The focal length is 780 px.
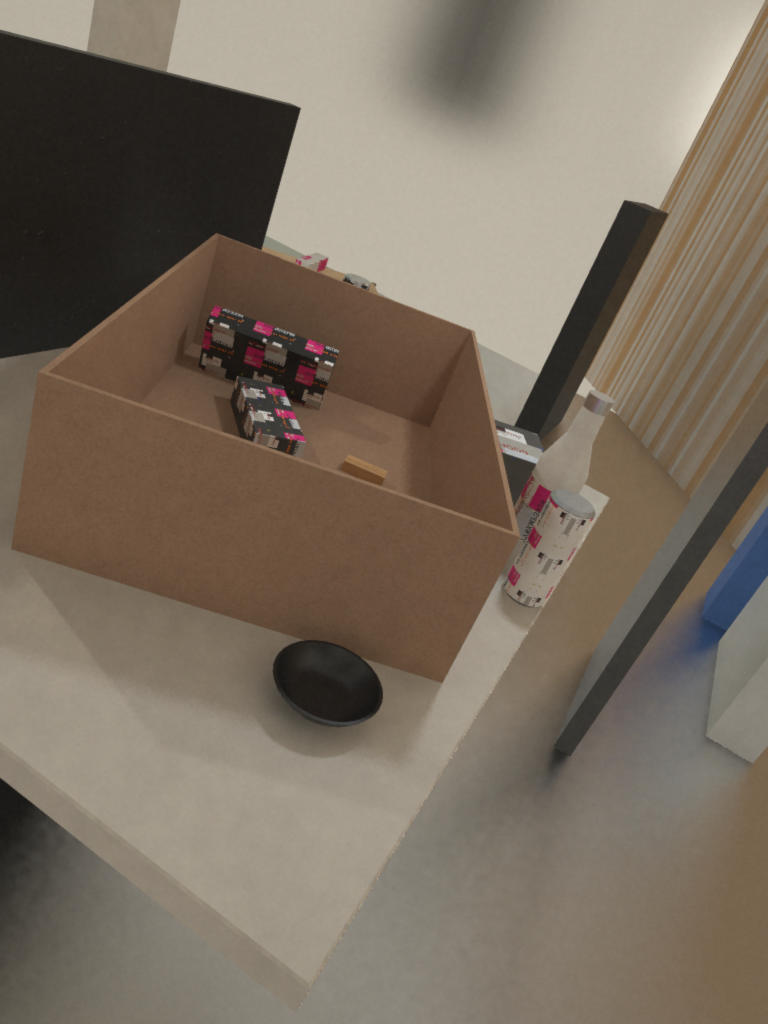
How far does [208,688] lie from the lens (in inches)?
24.39

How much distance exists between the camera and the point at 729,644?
9.310 ft

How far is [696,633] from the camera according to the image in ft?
9.92

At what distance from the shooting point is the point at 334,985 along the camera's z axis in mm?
1408

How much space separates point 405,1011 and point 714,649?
2.01 meters

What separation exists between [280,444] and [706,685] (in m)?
2.28

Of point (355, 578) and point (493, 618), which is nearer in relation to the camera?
point (355, 578)

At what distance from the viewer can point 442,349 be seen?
1181 millimetres

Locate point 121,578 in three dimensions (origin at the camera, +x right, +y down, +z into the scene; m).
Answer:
(-0.229, 0.058, 0.684)

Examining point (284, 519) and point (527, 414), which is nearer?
point (284, 519)

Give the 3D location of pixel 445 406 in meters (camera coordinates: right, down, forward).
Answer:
(0.092, -0.158, 1.168)

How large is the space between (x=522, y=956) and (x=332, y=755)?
1.26m

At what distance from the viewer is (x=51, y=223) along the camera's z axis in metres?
0.98

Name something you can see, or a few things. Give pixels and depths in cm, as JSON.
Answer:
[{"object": "can", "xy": [548, 548], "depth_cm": 85.3}]

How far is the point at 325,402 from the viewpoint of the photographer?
1.18m

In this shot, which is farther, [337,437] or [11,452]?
[337,437]

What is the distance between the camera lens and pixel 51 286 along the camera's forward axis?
1.03 meters

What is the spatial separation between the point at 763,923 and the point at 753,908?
1.49 inches
